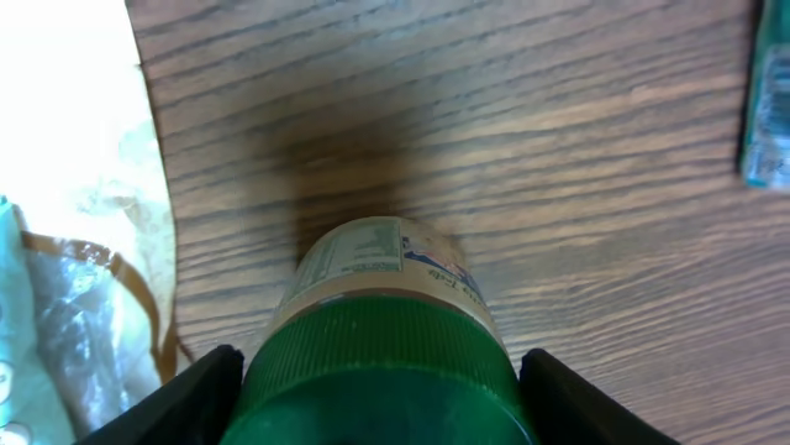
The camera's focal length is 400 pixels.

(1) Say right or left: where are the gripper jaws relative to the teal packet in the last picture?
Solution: left
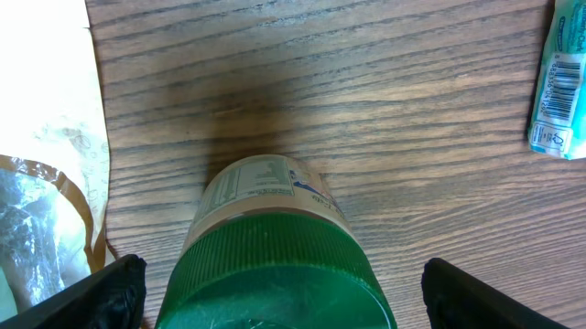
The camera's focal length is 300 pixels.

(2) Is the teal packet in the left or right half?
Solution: right
